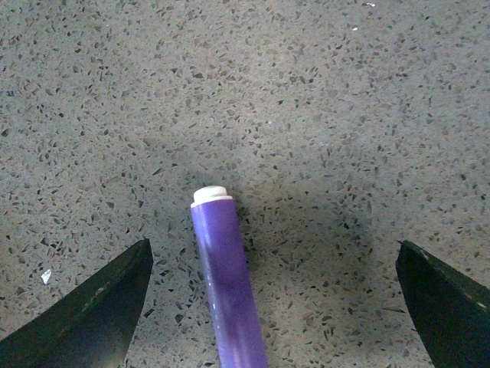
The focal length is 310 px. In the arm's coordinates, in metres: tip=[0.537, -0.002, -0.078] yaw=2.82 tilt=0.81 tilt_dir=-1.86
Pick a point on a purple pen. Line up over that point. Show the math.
Purple pen: pixel (213, 208)
Where the gripper would land: (269, 255)
Offset right in the picture ≈ -0.019 m
Offset up in the picture ≈ 0.014 m
Picture right, in the arm's axes = (cos(yaw), sin(yaw)) = (cos(2.82), sin(2.82)) = (-0.949, 0.316)
Picture up, in the arm's axes = (-sin(yaw), cos(yaw)) = (-0.316, -0.949)
Move = offset right × picture right + offset up × picture up = -0.019 × (-0.949, 0.316) + 0.014 × (-0.316, -0.949) = (0.014, -0.019) m
Goal = tip + move = (0.537, -0.002) + (0.014, -0.019) = (0.551, -0.021) m
Distance to move = √(0.014² + (-0.019)²) = 0.024 m
Lined up to begin with (within 0.02 m)? 0.024 ≥ 0.02, so no
